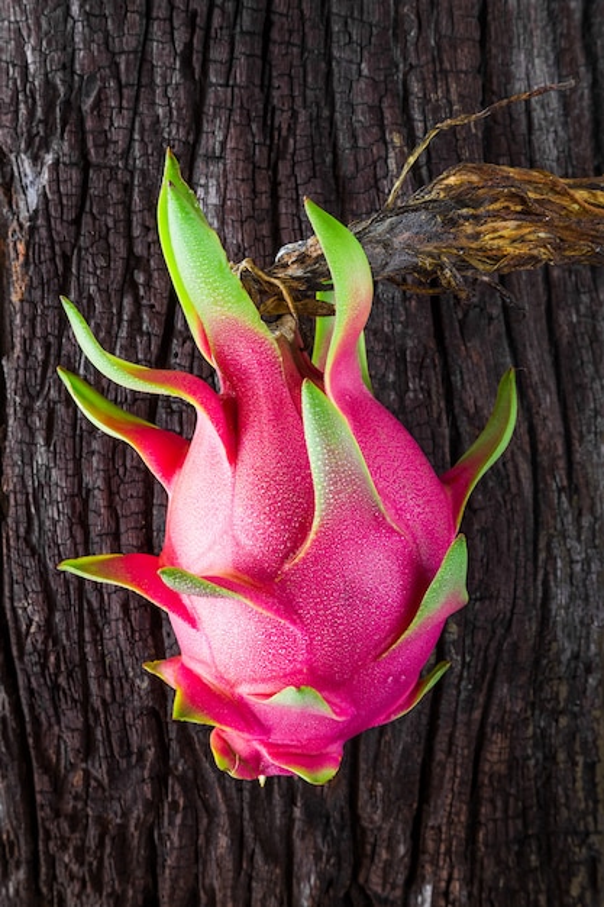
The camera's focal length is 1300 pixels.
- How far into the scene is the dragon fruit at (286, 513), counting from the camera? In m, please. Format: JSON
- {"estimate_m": 0.33}
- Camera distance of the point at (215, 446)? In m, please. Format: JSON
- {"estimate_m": 0.34}
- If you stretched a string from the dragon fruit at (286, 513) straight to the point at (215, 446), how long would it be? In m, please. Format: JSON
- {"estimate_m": 0.03}
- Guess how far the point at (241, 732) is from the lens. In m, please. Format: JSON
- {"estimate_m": 0.34}
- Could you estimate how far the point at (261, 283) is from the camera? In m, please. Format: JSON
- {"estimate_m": 0.38}
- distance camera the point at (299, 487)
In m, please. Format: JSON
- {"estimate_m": 0.33}
